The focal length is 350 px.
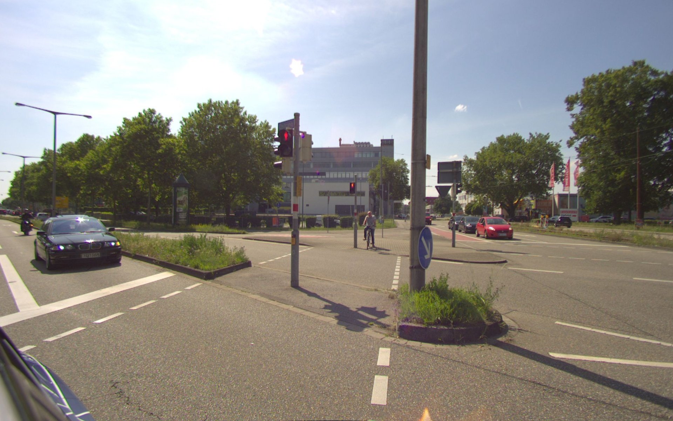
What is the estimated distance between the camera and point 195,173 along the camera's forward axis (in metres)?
42.7

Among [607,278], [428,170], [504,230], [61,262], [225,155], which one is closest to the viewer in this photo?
[428,170]

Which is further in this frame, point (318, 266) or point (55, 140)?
point (55, 140)

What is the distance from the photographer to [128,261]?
35.2 feet

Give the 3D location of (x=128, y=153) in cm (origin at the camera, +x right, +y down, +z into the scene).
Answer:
(-2104, -558, 3622)

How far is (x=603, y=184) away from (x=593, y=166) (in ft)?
31.4

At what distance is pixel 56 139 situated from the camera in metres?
30.3

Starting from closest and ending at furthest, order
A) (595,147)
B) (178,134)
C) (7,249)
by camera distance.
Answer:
(7,249) → (178,134) → (595,147)

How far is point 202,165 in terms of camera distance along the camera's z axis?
4198 centimetres

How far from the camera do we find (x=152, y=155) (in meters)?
36.5

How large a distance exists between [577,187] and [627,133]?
1124cm

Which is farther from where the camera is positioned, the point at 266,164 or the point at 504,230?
the point at 266,164

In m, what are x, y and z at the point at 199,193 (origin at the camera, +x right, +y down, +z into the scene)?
(-18.25, -2.12, 48.31)

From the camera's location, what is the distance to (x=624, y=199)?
51.1m

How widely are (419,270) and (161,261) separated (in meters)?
7.14

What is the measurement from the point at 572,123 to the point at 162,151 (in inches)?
2276

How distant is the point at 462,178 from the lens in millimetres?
17937

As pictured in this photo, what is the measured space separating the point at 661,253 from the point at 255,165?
4137 cm

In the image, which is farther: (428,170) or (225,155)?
(225,155)

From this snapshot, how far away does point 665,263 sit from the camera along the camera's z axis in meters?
11.4

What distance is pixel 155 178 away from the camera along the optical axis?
36.9m

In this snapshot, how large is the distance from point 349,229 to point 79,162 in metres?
49.1

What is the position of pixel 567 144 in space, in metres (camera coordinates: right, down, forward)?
(39.30, -10.58, 58.20)
